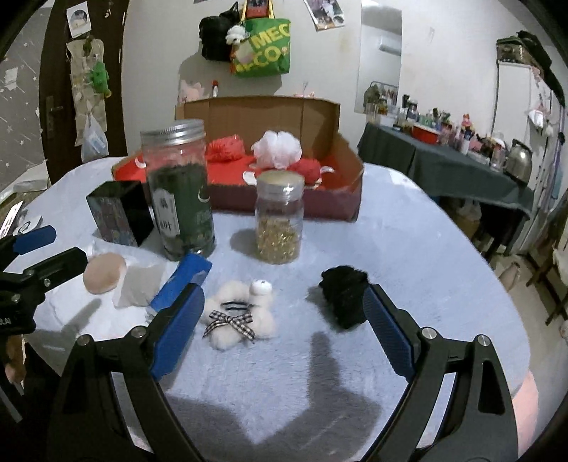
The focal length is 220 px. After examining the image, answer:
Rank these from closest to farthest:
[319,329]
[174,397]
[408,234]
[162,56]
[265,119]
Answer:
[174,397]
[319,329]
[408,234]
[265,119]
[162,56]

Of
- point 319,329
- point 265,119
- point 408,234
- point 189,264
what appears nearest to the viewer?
point 319,329

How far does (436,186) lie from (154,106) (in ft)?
6.03

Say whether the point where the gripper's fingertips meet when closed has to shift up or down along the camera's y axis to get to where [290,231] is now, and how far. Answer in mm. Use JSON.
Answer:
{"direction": "up", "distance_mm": 33}

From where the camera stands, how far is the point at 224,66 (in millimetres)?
1108

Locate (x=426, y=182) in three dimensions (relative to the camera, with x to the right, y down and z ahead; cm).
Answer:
(61.2, -18.8, 77.0)

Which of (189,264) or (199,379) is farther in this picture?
(189,264)

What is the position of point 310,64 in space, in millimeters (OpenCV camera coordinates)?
(178, -1010, 1085)

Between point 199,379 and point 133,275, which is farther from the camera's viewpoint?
point 133,275

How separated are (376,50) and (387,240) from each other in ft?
4.73

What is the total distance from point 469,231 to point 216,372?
155.6 centimetres

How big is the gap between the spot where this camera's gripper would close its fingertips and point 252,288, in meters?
0.04

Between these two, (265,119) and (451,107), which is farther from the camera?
(451,107)

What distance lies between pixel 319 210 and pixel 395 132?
1.03 metres

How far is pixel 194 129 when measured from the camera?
0.15 meters

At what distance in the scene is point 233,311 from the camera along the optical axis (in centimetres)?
14.5

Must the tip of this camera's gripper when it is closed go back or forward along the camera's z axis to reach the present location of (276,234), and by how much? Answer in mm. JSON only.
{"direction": "forward", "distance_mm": 61}

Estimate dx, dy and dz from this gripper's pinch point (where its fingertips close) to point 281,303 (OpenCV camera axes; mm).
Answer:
(-2, 24, 36)

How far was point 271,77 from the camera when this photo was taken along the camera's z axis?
3.768ft

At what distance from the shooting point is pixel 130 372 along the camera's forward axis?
0.04 meters

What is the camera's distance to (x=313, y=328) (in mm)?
147

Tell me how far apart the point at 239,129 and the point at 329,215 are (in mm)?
320

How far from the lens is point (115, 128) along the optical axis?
1.21 meters

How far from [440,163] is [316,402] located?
96.5 centimetres

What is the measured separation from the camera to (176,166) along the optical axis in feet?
0.49

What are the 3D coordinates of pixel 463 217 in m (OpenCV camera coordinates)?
(1.113, -0.058, 1.004)

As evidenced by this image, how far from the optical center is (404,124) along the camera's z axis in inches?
41.20
